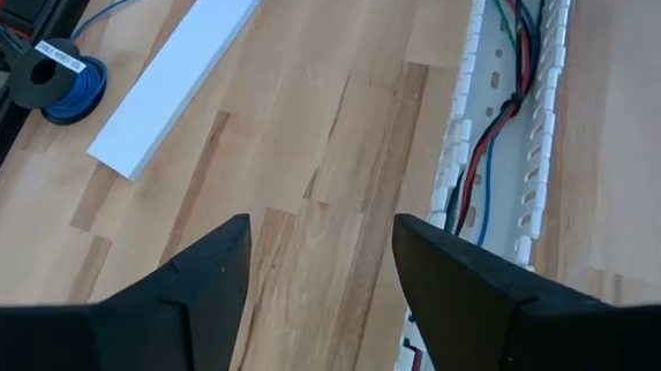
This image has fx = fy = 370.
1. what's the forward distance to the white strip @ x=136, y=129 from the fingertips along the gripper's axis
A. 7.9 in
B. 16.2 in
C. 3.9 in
A
